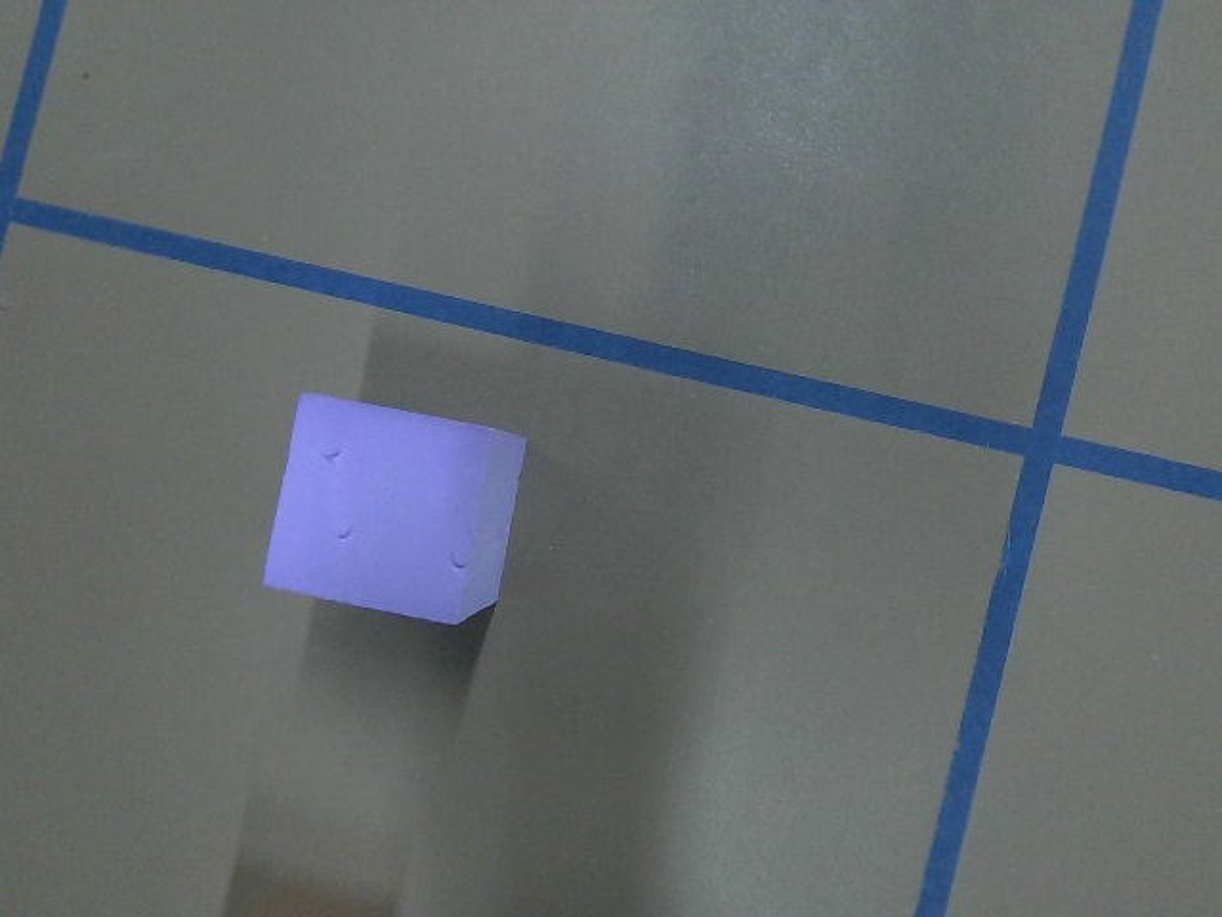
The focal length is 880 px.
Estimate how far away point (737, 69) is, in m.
0.321
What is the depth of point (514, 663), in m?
0.321
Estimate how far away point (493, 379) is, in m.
0.325
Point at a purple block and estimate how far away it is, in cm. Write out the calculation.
Position in the image: (396, 497)
Edges: (375, 609), (414, 414)
Size in the image = sqrt((414 - 375)^2 + (609 - 414)^2) = 199 px
Actual size: about 5.9 cm
Distance = focal length * actual size / size in the image = 880 * 5.9 / 199 = 26.1 cm
